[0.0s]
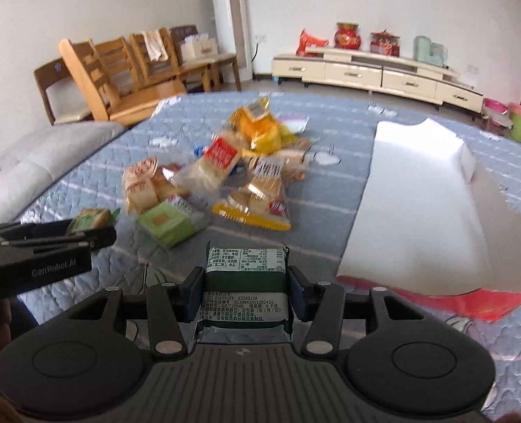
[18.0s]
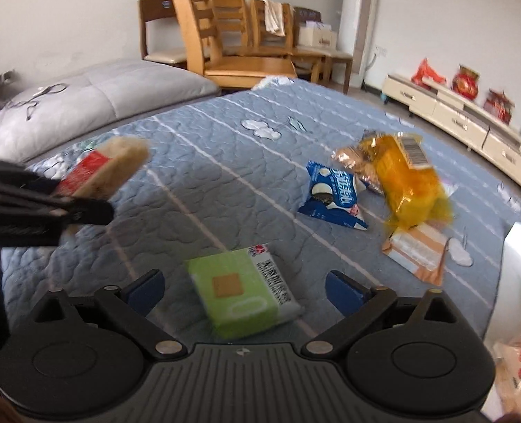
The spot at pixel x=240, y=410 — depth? 4.1 cm
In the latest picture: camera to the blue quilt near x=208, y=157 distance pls 29.2 cm
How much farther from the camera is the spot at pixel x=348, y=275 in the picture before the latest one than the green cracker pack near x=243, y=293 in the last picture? 4.0 cm
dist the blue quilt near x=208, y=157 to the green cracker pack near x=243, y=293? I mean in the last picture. 18.5 cm
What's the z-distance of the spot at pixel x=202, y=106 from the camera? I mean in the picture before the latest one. 56.1 cm
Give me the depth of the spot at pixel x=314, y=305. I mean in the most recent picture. 16.8 cm
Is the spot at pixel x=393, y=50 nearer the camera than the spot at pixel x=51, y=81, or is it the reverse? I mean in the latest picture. the spot at pixel x=51, y=81
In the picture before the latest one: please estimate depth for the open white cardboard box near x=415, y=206 24.7 cm
